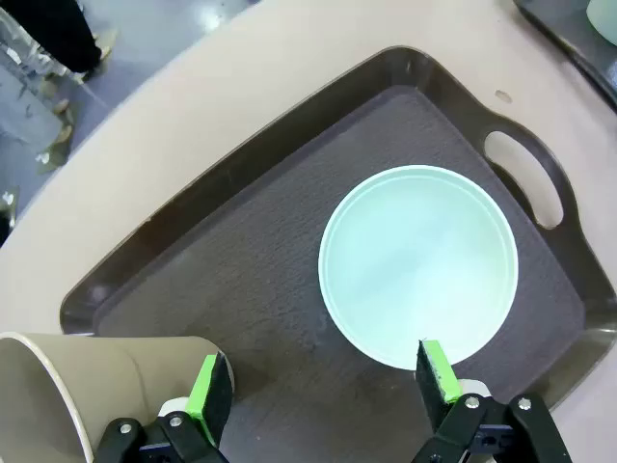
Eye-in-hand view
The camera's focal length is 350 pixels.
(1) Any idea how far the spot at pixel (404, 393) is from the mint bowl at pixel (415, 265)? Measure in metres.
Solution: ~0.091 metres
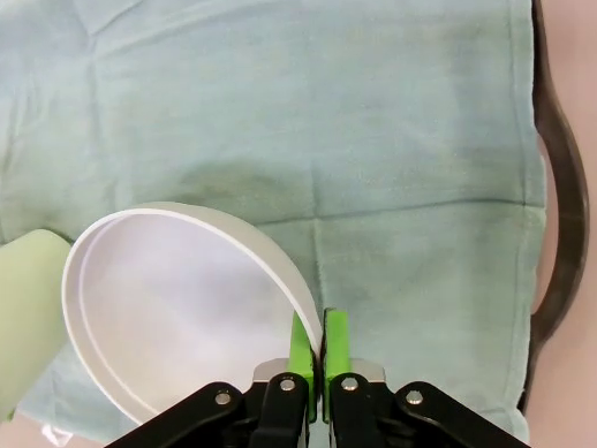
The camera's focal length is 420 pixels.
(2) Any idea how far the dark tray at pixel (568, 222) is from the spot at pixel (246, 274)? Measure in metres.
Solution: ~0.128 metres
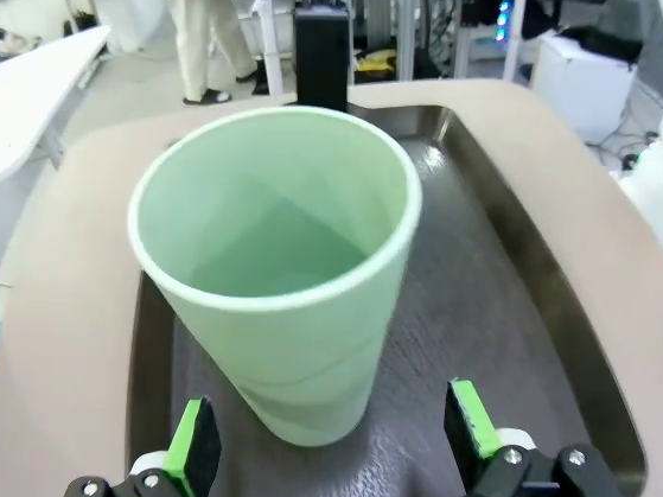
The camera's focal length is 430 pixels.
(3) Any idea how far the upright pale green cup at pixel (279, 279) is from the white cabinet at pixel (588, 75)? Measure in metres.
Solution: ~2.035 metres
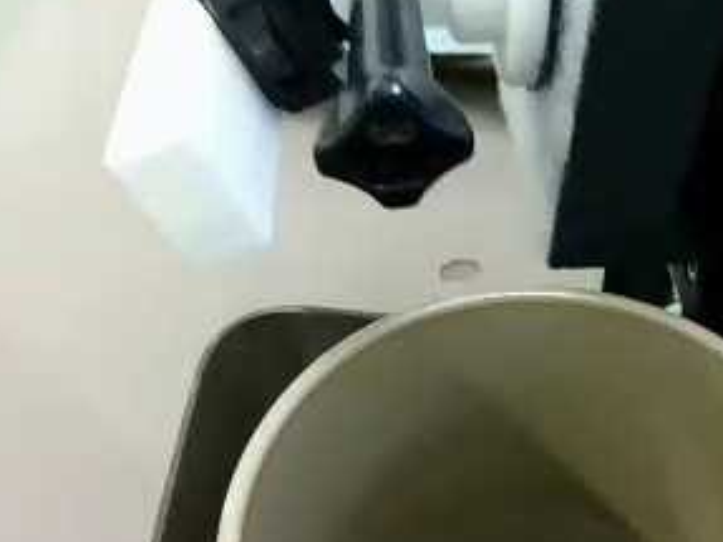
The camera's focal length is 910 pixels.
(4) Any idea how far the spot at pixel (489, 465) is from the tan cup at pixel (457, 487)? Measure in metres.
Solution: ~0.007 metres
